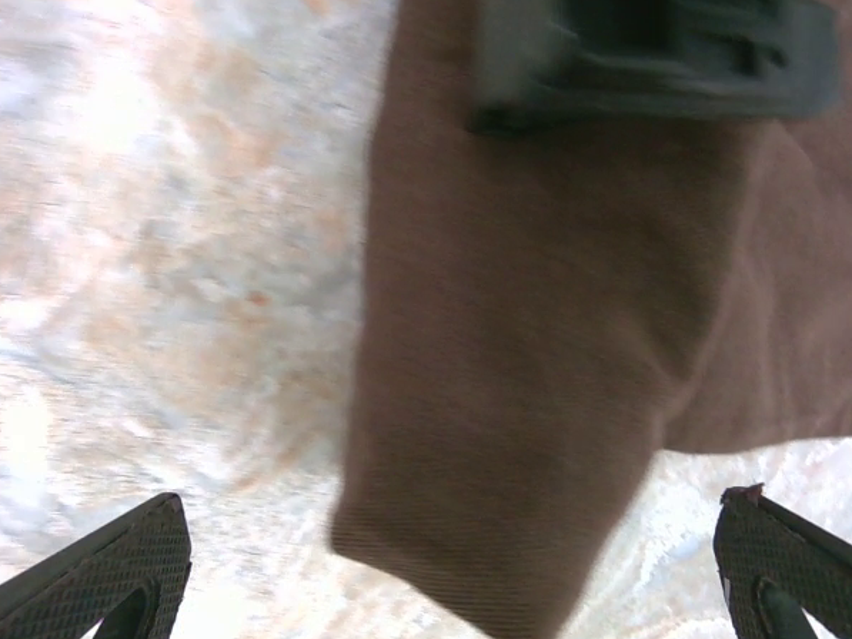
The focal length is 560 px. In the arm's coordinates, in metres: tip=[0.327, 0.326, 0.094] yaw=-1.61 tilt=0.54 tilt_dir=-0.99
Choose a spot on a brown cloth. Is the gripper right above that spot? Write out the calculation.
Brown cloth: at (598, 294)
Going straight down, the gripper lands at: (361, 431)
Error right in the picture ~ 0.056 m
Error up in the picture ~ 0.033 m
Picture right, in the arm's axes = (cos(yaw), sin(yaw)) = (cos(-1.61), sin(-1.61)) = (-0.039, -0.999)
Picture up, in the arm's axes = (-sin(yaw), cos(yaw)) = (0.999, -0.039)
Move = error right * picture right + error up * picture up = 0.056 * (-0.039, -0.999) + 0.033 * (0.999, -0.039) = (0.031, -0.057) m
Target = tip + move = (0.327, 0.326) + (0.031, -0.057) = (0.358, 0.269) m
Distance to move = sqrt(0.031**2 + (-0.057)**2) = 0.065 m
Lined up (within 0.02 m)? 0.065 >= 0.02, so no
